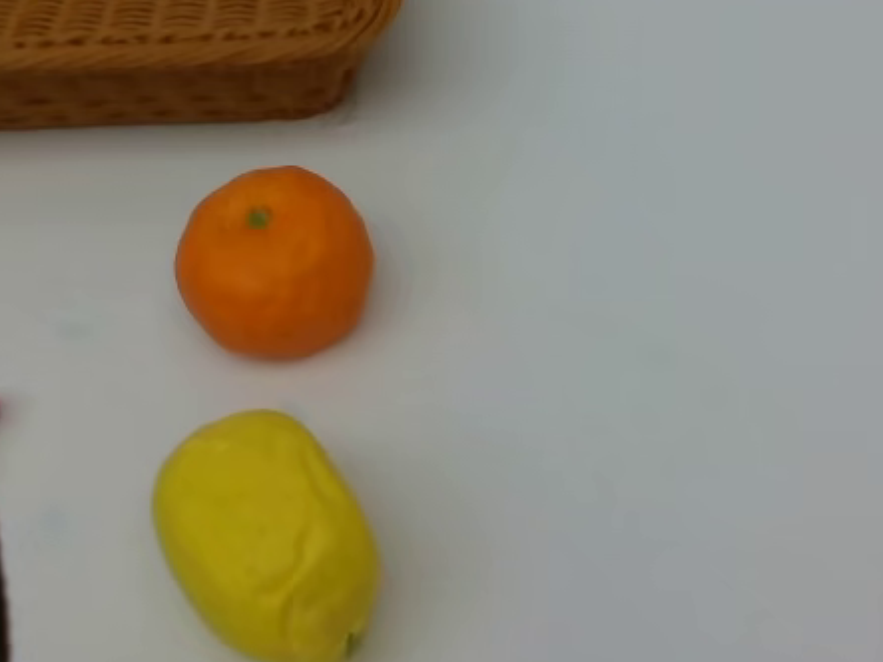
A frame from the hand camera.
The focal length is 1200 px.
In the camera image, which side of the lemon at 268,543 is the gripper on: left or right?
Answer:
right
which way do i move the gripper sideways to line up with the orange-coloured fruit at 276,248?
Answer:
left
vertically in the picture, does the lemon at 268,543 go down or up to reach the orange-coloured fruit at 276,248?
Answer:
up
